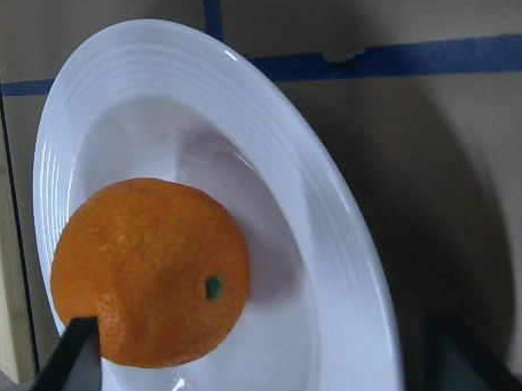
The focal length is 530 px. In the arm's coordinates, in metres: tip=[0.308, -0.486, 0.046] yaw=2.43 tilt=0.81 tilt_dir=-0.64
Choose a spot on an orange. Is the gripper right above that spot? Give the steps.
Orange: pixel (150, 260)
Going straight down, the gripper lands at: (309, 302)
Offset right in the picture ≈ -0.039 m
Offset up in the picture ≈ 0.014 m
Picture right, in the arm's axes = (cos(yaw), sin(yaw)) = (cos(2.43), sin(2.43)) = (-0.757, 0.653)
Picture up, in the arm's axes = (-sin(yaw), cos(yaw)) = (-0.653, -0.757)
Move = offset right × picture right + offset up × picture up = -0.039 × (-0.757, 0.653) + 0.014 × (-0.653, -0.757) = (0.020, -0.036) m
New position = tip + move = (0.308, -0.486) + (0.020, -0.036) = (0.328, -0.522) m
Distance to move = √(0.020² + (-0.036)²) = 0.041 m
Lined up (within 0.02 m)? 0.041 ≥ 0.02, so no
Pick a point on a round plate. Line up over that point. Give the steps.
Round plate: pixel (155, 100)
Going straight down, the gripper lands at: (309, 302)
Offset right in the picture ≈ -0.073 m
Offset up in the picture ≈ 0.064 m
Picture right, in the arm's axes = (cos(yaw), sin(yaw)) = (cos(2.43), sin(2.43)) = (-0.757, 0.653)
Picture up, in the arm's axes = (-sin(yaw), cos(yaw)) = (-0.653, -0.757)
Move = offset right × picture right + offset up × picture up = -0.073 × (-0.757, 0.653) + 0.064 × (-0.653, -0.757) = (0.013, -0.096) m
New position = tip + move = (0.308, -0.486) + (0.013, -0.096) = (0.321, -0.582) m
Distance to move = √(0.013² + (-0.096)²) = 0.097 m
Lined up before the move (within 0.02 m)? 0.097 ≥ 0.02, so no
